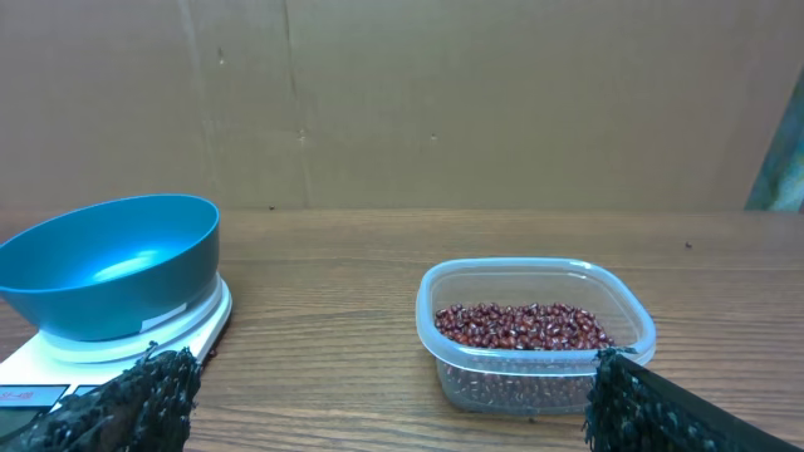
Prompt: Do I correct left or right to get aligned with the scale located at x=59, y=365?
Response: Left.

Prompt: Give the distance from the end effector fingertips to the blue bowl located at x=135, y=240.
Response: 41.6 cm.

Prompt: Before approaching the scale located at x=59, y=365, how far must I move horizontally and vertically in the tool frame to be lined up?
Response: 26.5 cm left and 16.0 cm down.

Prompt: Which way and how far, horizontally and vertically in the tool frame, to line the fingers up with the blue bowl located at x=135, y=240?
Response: 27.0 cm left and 11.5 cm down.

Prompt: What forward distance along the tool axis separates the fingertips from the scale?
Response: 16.7 cm.

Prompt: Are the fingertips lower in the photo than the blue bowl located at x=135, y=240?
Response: Yes.

